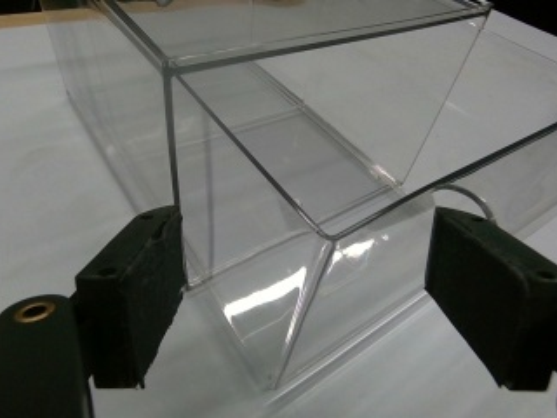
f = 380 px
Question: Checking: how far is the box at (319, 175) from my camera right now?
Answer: 9.7 inches

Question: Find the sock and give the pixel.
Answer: not in view

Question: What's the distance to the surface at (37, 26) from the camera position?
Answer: 13.2 inches

